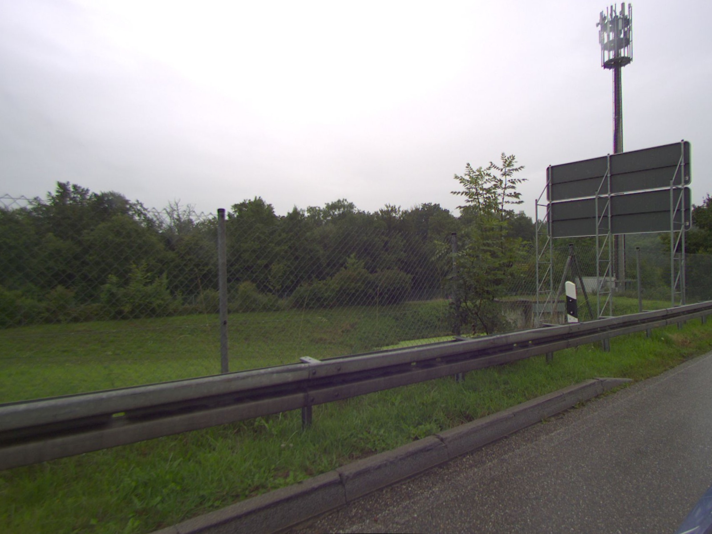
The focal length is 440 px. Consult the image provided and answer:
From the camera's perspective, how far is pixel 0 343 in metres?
31.3

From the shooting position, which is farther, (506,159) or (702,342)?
(702,342)

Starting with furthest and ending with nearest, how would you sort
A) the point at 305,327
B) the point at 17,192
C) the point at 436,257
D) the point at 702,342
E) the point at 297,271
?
the point at 297,271 → the point at 305,327 → the point at 702,342 → the point at 436,257 → the point at 17,192

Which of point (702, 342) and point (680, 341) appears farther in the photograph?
point (702, 342)

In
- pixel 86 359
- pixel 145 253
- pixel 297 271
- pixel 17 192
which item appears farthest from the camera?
pixel 297 271

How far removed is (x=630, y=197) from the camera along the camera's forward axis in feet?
45.7

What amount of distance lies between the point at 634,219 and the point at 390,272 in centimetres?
3956

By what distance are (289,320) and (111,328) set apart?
15.2m

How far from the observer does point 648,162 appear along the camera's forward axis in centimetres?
1345

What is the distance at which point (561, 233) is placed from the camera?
16.3 metres

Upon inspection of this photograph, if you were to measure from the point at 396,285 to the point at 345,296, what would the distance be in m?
6.11

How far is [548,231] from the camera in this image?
1594 cm

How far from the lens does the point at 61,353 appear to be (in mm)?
31951

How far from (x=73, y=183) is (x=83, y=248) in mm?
29747

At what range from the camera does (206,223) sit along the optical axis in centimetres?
7854

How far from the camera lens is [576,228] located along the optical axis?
1532cm

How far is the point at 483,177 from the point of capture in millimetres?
5807

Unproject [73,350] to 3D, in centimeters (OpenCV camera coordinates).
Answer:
(-2009, 574, 3250)

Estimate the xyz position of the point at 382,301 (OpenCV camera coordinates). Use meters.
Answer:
(3.20, 3.95, 52.67)

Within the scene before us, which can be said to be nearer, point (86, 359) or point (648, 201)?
point (648, 201)

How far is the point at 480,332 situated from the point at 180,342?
1291 inches

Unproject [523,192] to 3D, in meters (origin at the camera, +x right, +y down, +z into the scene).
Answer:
(2.06, -0.88, 5.32)

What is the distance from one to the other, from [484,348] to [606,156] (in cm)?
2983
